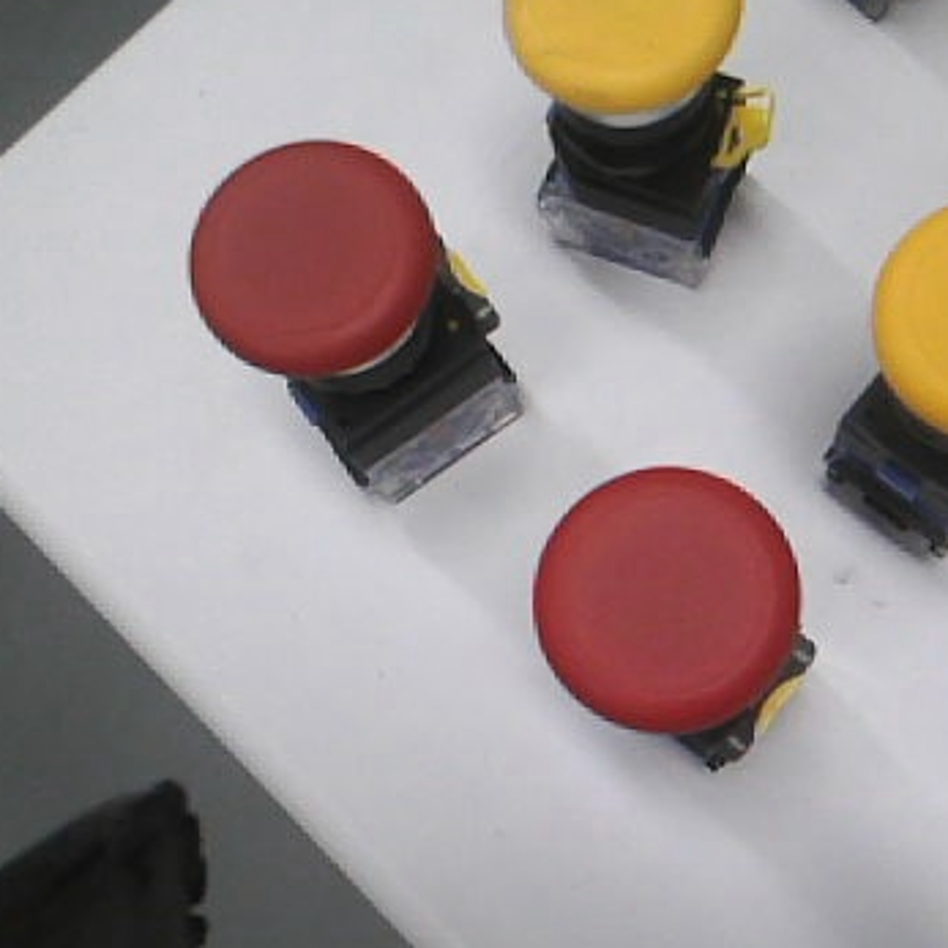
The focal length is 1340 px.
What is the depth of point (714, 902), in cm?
24.8
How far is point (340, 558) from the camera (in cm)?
26.9
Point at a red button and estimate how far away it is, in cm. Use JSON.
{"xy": [670, 580], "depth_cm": 18.8}
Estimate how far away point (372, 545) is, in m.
0.269
